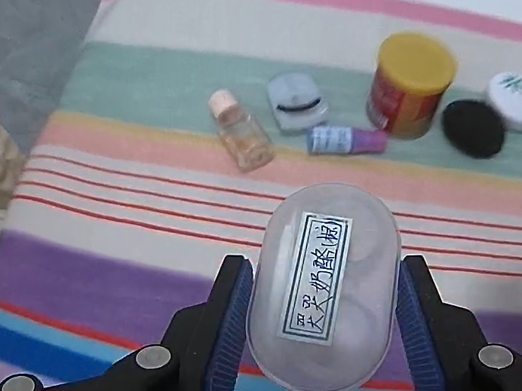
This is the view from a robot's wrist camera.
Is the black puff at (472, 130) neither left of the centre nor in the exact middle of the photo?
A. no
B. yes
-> B. yes
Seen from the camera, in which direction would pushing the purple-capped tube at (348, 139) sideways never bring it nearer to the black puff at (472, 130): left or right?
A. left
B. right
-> A. left
